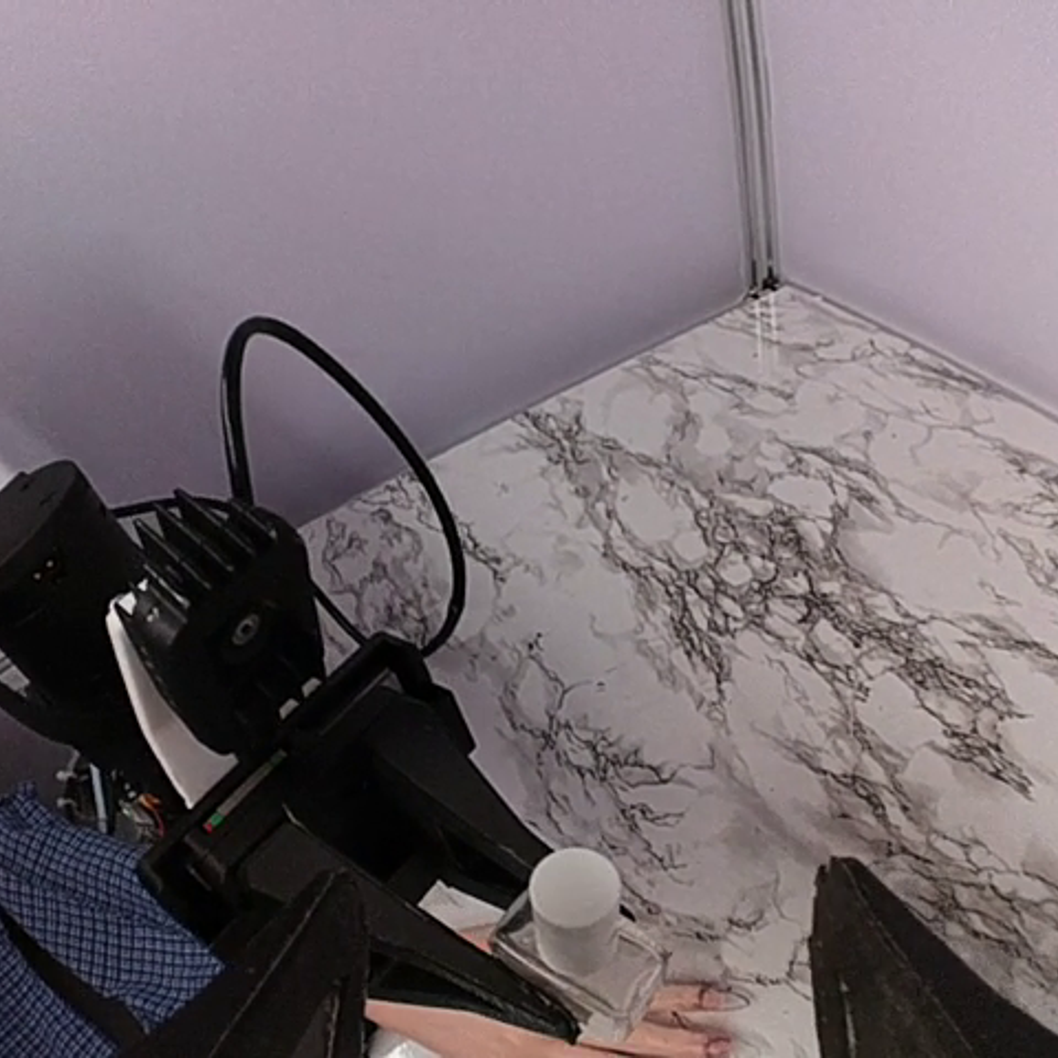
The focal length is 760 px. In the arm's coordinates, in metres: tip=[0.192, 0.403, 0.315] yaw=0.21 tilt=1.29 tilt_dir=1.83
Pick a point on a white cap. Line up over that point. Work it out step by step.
White cap: pixel (578, 887)
Spot straight below the gripper: (638, 992)
Offset right in the image ≈ -0.006 m
Offset up in the image ≈ 0.012 m
Image right, in the arm's axes = (cos(yaw), sin(yaw)) = (cos(0.21), sin(0.21)) = (0.978, 0.208)
Image up, in the arm's axes = (-sin(yaw), cos(yaw)) = (-0.208, 0.978)
Move = offset right * image right + offset up * image up = -0.006 * (0.978, 0.208) + 0.012 * (-0.208, 0.978) = (-0.008, 0.010) m
Goal = tip + move = (0.192, 0.403) + (-0.008, 0.010) = (0.184, 0.413) m
Length of the move = sqrt((-0.008)^2 + 0.010^2) = 0.013 m
Lined up already (within 0.02 m)? 0.013 < 0.02, so yes
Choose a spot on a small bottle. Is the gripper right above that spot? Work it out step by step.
Small bottle: pixel (567, 937)
Spot straight below the gripper: (638, 992)
Offset right in the image ≈ -0.009 m
Offset up in the image ≈ 0.005 m
Image right, in the arm's axes = (cos(yaw), sin(yaw)) = (cos(0.21), sin(0.21)) = (0.978, 0.208)
Image up, in the arm's axes = (-sin(yaw), cos(yaw)) = (-0.208, 0.978)
Move = offset right * image right + offset up * image up = -0.009 * (0.978, 0.208) + 0.005 * (-0.208, 0.978) = (-0.010, 0.003) m
Goal = tip + move = (0.192, 0.403) + (-0.010, 0.003) = (0.182, 0.406) m
Length of the move = sqrt((-0.010)^2 + 0.003^2) = 0.010 m
Lined up (within 0.02 m)? 0.010 < 0.02, so yes
